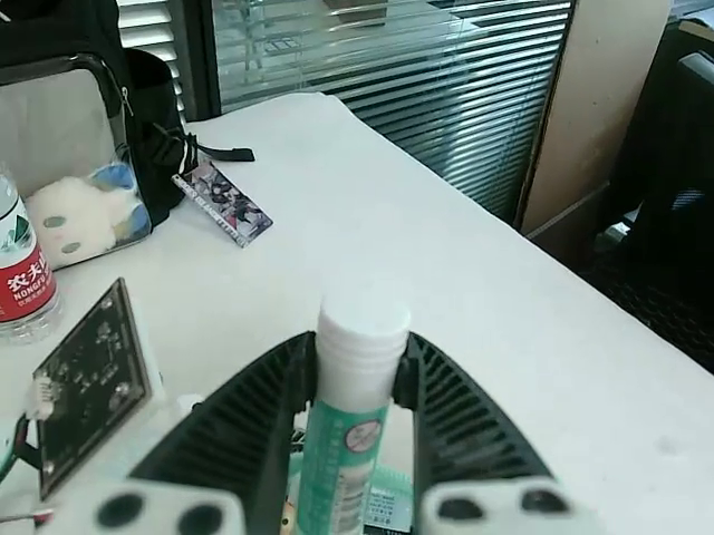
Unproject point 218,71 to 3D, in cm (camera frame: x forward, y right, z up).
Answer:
(67.8, -20.2, 26.3)

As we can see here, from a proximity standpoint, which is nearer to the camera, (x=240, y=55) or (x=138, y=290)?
(x=138, y=290)

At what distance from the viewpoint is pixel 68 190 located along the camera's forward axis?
410mm

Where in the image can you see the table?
(502, 312)

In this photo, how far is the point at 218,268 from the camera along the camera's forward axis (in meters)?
0.48

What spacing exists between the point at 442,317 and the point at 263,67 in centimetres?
47.2

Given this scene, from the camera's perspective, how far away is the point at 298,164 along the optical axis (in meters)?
0.62

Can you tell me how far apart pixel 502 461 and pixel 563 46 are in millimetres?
1067

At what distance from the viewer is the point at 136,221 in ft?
1.53

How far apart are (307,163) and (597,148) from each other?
3.166 ft

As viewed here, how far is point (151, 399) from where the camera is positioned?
104 mm

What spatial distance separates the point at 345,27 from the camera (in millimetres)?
765

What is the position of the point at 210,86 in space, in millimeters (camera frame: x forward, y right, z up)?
(657, -206, 236)

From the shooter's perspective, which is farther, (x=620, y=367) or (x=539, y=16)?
(x=539, y=16)

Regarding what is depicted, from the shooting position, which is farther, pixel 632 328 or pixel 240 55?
pixel 240 55

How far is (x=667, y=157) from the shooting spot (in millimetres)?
589

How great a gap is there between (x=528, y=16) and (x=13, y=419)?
1.05 metres

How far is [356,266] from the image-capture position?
1.638 feet
